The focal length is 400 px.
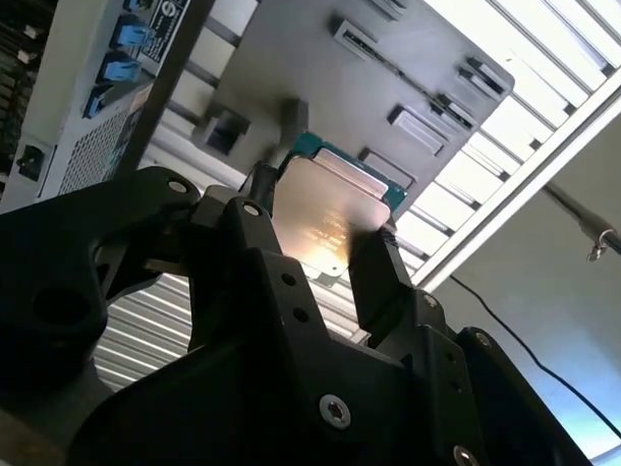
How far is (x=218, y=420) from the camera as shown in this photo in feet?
0.20

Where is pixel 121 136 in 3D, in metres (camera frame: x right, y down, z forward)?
(-0.154, -0.078, 0.324)

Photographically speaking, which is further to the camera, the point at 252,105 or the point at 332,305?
the point at 332,305

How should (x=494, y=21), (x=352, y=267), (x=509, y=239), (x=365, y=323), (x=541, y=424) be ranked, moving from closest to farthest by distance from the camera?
1. (x=541, y=424)
2. (x=365, y=323)
3. (x=352, y=267)
4. (x=494, y=21)
5. (x=509, y=239)

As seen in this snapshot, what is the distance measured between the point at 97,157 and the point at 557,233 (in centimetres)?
154.8

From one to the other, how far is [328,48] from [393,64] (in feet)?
0.19

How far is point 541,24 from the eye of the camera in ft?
1.09

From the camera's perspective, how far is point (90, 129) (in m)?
0.24

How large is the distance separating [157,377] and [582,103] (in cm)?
43.5

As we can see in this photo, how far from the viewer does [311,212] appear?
14.3 centimetres

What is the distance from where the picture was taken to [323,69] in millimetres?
341

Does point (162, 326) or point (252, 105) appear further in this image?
point (162, 326)

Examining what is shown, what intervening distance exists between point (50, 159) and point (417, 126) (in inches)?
11.16

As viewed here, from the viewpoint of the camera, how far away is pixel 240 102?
1.162 feet

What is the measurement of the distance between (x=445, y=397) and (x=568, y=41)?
37.9 cm

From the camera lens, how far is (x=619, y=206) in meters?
1.40

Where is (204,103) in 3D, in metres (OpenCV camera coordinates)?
(-0.095, -0.116, 0.358)

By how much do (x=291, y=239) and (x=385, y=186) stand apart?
0.04m

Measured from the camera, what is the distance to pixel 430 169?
390mm

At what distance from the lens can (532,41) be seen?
339 millimetres

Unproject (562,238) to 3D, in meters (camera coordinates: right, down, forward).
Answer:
(0.912, 0.020, 1.448)

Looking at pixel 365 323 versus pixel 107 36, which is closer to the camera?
pixel 365 323

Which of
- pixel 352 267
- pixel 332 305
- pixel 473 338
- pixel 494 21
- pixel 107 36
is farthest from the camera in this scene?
pixel 332 305
